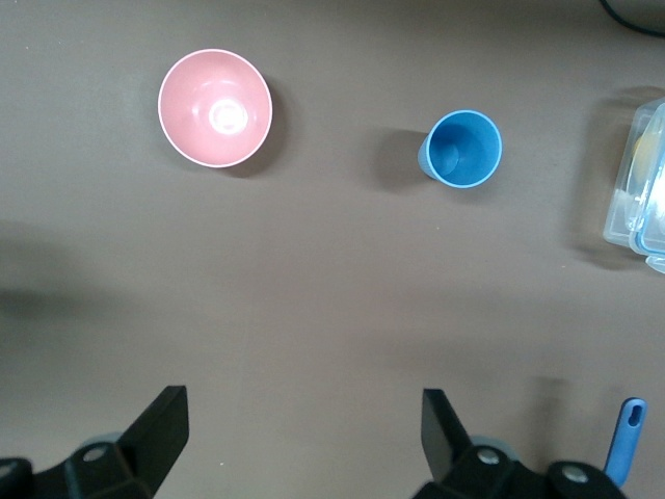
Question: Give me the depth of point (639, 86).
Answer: 535 mm or so.

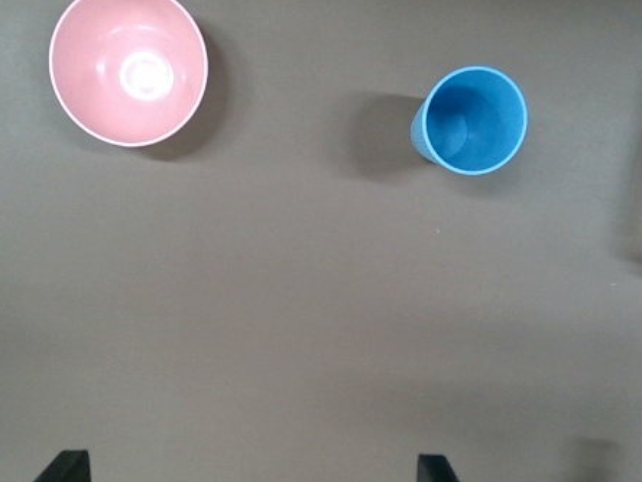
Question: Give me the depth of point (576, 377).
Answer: 592 mm or so.

